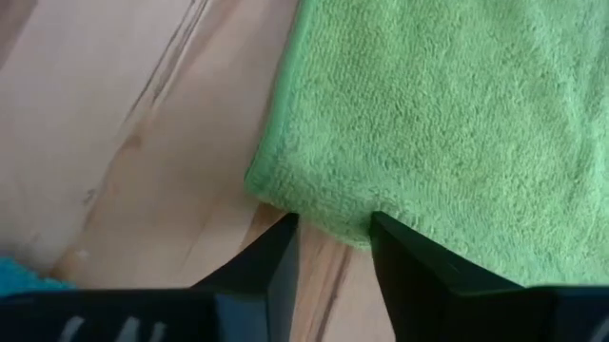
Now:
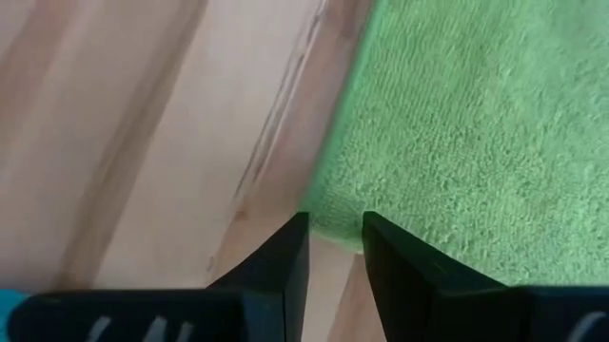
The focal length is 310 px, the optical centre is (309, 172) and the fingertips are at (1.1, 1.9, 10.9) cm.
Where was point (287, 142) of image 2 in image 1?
[194, 63]
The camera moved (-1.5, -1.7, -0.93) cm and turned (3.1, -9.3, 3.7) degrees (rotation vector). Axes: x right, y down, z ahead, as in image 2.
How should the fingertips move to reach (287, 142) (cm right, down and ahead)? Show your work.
In image 1: (194, 63)
Lens distortion: small
With the camera's turn undone = (194, 63) rotated by (-3.1, 9.3, -3.7) degrees = (244, 92)
Shift in y = 92 - 142 = -50 px
Pixels from centre = 92 - 172 = -80 px
Depth = (focal length × move down - pixels from centre × move ahead) / shift = (310 × (-1.7) - (-80) × (-0.93)) / (-50) = (-527 - 74.4) / (-50) = -601.4 / (-50) = 12.0 cm
Right of the camera = (x - centre x) × depth / focal length = (287 - 309) × 12.0 / 310 = -0.9 cm
Down from the camera = (y - centre y) × depth / focal length = (142 - 172) × 12.0 / 310 = -1.2 cm
Offset = (right, down, depth) - fingertips = (-0.9, -1.2, 12.0) - (1.1, 1.9, 10.9) = (-2.0, -3.1, 1.1) cm
Between the fingers? no
